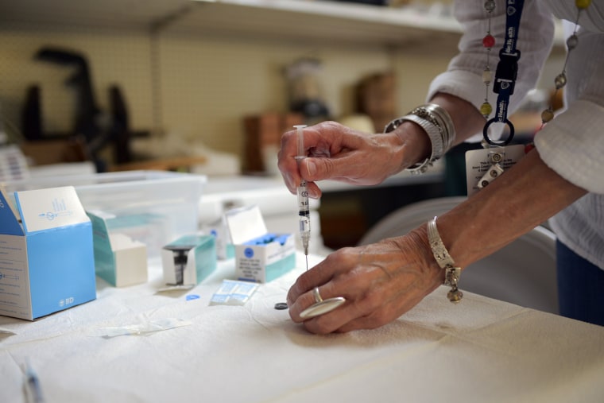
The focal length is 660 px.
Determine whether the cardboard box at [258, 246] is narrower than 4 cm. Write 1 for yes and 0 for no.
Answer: 0
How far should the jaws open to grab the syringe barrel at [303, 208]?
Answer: 1.0 cm
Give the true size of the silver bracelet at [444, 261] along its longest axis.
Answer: 6.8 cm
